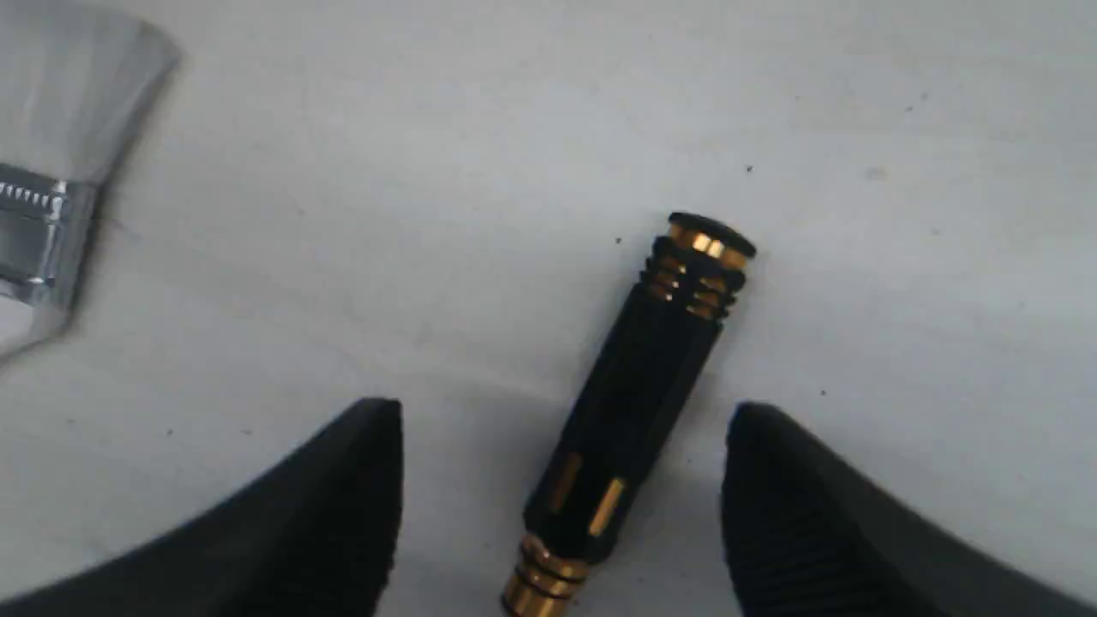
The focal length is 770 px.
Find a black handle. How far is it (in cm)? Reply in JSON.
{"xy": [639, 386], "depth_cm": 13.8}
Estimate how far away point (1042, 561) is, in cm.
14.1
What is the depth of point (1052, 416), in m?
0.14
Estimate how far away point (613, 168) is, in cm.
15.4
